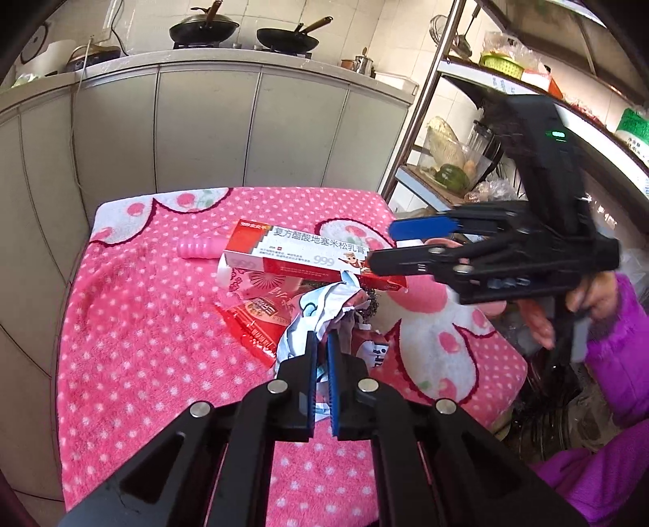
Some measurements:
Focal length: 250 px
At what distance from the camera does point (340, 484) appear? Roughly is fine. About 133 mm.
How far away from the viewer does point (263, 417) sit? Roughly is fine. Estimated at 63 mm.
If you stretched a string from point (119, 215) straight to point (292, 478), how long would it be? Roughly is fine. Estimated: 373 mm.
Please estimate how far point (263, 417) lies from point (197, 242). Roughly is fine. Looks like 239 mm.
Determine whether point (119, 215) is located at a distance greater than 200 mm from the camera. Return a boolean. true
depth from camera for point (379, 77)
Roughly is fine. About 1022 mm from the camera.
